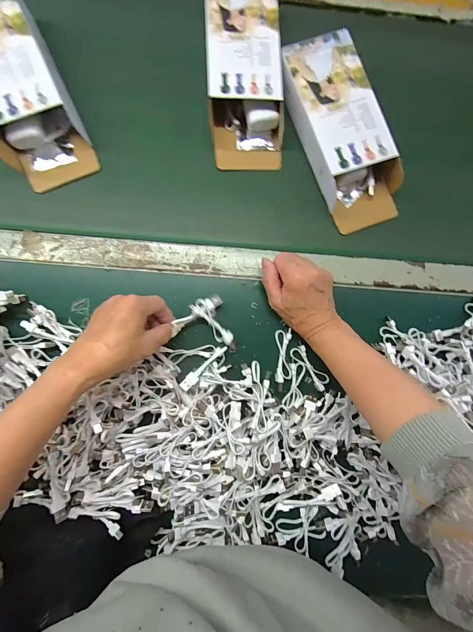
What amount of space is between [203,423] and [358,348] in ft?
0.664

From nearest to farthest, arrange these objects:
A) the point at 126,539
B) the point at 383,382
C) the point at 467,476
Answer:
the point at 467,476 → the point at 383,382 → the point at 126,539

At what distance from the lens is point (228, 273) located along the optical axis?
0.414 m

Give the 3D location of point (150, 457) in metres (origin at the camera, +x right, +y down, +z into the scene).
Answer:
(-0.098, 0.162, 0.343)

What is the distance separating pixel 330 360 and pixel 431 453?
0.130 meters

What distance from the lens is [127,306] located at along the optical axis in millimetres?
305

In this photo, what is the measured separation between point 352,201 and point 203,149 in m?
0.256

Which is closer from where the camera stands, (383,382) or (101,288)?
(383,382)

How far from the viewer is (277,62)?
15.64 inches

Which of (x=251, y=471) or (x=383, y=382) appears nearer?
(x=383, y=382)

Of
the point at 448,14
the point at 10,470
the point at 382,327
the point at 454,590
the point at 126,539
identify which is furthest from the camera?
the point at 448,14

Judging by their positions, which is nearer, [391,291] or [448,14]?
[391,291]

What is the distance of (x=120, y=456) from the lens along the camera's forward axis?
0.343m

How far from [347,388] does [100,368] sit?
0.253 meters

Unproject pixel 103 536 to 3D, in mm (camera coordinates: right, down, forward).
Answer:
(-150, 248, 337)

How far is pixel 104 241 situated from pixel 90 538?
0.359 metres

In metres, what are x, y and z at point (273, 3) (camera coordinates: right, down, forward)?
(0.051, -0.423, 0.405)

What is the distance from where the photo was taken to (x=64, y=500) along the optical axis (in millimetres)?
337

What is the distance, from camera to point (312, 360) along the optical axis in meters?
0.395

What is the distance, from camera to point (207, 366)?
0.374 metres

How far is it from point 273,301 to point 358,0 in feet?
1.604

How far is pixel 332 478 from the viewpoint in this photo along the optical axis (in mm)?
369

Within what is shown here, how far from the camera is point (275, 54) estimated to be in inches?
15.69
